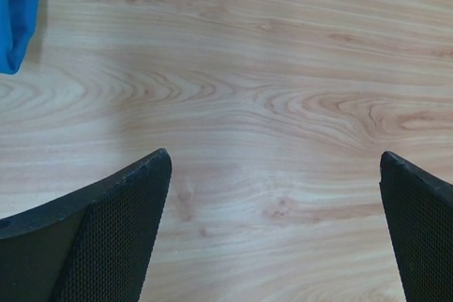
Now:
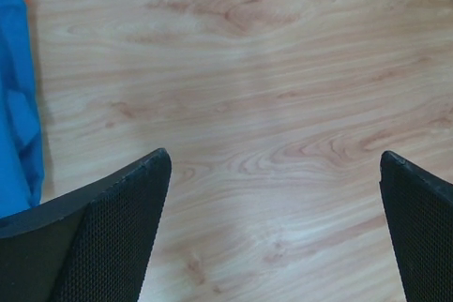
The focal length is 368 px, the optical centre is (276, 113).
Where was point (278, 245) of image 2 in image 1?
[282, 201]
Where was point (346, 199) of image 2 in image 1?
[367, 173]
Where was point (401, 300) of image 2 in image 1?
[389, 295]
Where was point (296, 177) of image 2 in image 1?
[324, 133]
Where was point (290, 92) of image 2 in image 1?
[345, 35]
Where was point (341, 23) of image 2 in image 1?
out of view
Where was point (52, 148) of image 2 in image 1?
[50, 4]
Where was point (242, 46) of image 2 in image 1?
out of view
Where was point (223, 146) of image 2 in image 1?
[255, 71]
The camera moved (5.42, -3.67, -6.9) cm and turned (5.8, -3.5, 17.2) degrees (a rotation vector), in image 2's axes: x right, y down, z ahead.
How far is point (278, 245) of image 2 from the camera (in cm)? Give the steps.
Same point in image 1: (282, 201)
Lens distortion: small
Corrected for the turn = (282, 201) rotated by (-5.8, 3.5, -17.2) degrees = (337, 232)
Parallax in x = 337 - 278 = 59 px
Pixels from centre = 337 - 276 = 61 px
Depth = (focal length * move right - pixels from centre * move ahead) / parallax = (368 * 5.42 - 61 * (-6.9)) / 59 = (1994.56 - (-420.9)) / 59 = 2415.46 / 59 = 40.9 cm
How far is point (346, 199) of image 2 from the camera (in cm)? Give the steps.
Same point in image 1: (367, 173)
Lens distortion: small
Corrected for the turn = (367, 173) rotated by (-5.8, 3.5, -17.2) degrees = (413, 178)
Parallax in x = 413 - 346 = 67 px
Pixels from centre = 413 - 276 = 137 px
Depth = (focal length * move right - pixels from centre * move ahead) / parallax = (368 * 5.42 - 137 * (-6.9)) / 67 = (1994.56 - (-945.3)) / 67 = 2939.86 / 67 = 43.9 cm
